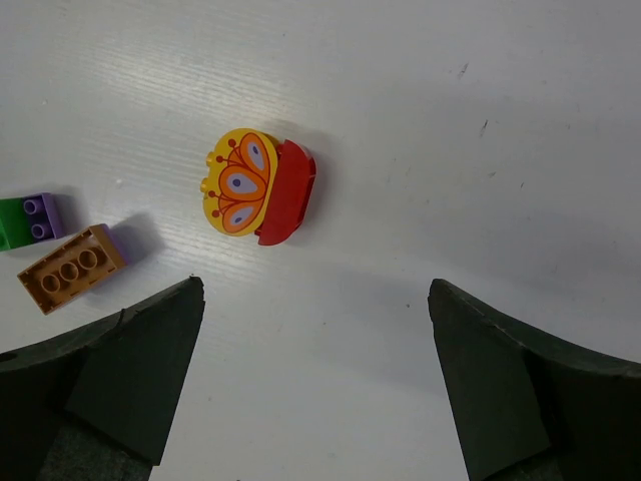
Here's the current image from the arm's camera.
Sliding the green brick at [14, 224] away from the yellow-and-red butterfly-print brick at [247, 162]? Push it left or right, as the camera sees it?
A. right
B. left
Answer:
B
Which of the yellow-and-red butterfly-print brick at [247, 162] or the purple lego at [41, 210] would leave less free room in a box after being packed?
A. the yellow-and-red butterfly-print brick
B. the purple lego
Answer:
A
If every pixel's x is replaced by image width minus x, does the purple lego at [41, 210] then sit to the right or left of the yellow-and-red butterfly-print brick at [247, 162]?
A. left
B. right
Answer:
B
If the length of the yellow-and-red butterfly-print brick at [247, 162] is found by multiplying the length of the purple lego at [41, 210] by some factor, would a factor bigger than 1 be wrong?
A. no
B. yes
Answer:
A
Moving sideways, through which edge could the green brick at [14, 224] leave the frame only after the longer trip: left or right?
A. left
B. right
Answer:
B
